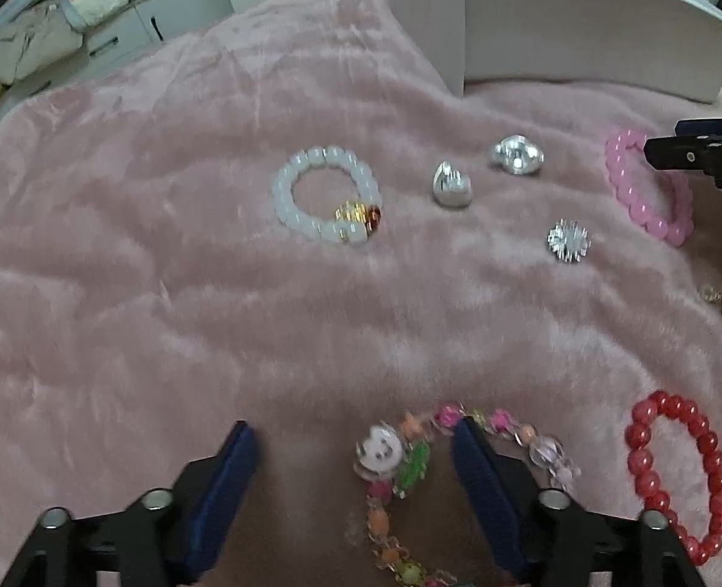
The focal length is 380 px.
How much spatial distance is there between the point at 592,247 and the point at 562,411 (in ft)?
0.26

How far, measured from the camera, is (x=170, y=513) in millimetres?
64

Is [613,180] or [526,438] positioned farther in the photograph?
[613,180]

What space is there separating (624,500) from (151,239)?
250 millimetres

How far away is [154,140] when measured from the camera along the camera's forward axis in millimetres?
229

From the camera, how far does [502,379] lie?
12.5cm

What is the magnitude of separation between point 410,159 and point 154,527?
0.614 ft

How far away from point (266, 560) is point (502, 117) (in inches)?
9.54

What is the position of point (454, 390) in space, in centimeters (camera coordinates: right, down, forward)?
(3.3, 3.3, 12.5)

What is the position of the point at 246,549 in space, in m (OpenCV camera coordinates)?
(-0.039, 0.086, 0.102)

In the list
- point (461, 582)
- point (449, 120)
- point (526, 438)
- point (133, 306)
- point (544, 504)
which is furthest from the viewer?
point (449, 120)

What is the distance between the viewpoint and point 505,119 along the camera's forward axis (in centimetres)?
19.1

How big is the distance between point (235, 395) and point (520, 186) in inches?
6.33

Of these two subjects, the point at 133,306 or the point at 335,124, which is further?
the point at 335,124

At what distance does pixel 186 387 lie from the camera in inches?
5.37

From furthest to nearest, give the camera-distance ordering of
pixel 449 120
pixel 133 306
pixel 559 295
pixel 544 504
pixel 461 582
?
pixel 449 120 → pixel 133 306 → pixel 559 295 → pixel 461 582 → pixel 544 504

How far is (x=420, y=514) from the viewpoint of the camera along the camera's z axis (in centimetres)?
10.4

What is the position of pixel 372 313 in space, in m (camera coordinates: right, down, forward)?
(0.004, 0.008, 0.144)

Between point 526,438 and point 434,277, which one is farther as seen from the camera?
point 434,277

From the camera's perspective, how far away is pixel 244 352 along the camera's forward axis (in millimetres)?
142

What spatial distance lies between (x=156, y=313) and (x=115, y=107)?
0.857ft

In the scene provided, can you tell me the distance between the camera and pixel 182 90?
0.867 feet

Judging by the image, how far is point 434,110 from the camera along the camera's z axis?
0.659 ft
